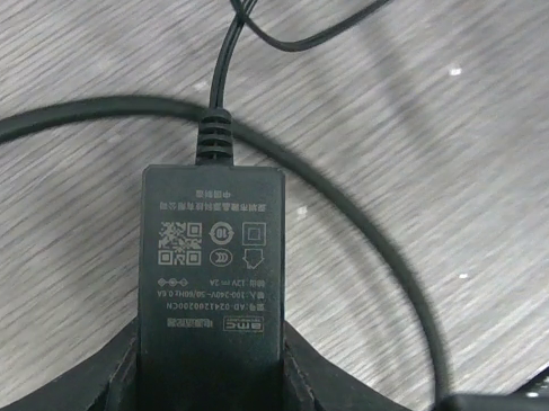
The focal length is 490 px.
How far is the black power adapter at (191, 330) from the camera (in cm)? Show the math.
Actual size ≈ 3.0 cm
Endpoints: (140, 329), (282, 333)
Size in pixels = √((282 − 140)² + (333 − 329)²) = 142 px
Depth = focal length × actual size / size in pixels = 490 × 3.0 / 142 = 10.4 cm
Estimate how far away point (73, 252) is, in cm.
16.5
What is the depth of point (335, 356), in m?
0.187
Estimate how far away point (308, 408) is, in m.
0.081
